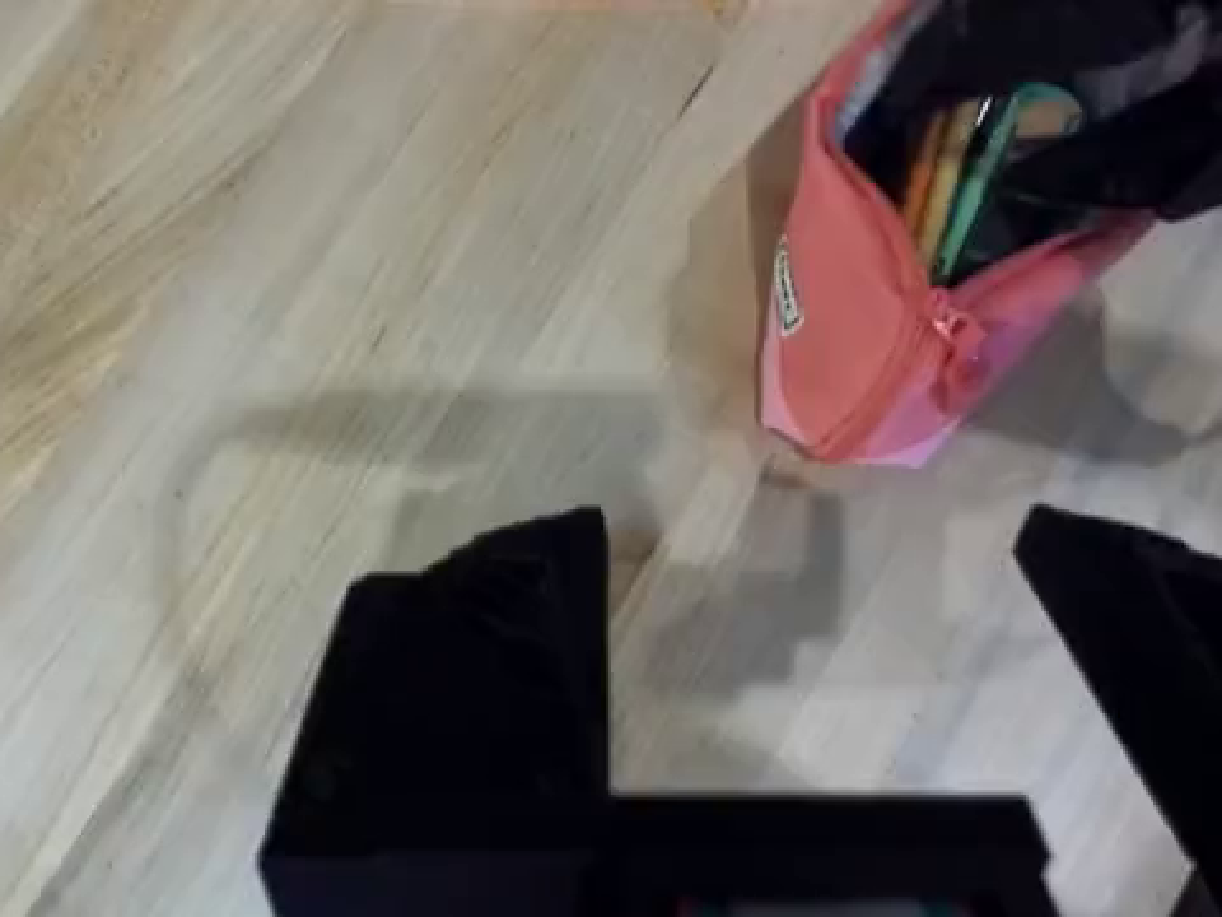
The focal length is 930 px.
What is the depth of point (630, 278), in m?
0.402
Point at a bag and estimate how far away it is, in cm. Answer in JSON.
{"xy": [892, 347], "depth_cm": 32.8}
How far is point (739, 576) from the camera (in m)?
0.402
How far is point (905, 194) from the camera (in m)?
0.385
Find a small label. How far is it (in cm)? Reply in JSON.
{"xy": [790, 309], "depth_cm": 38.0}
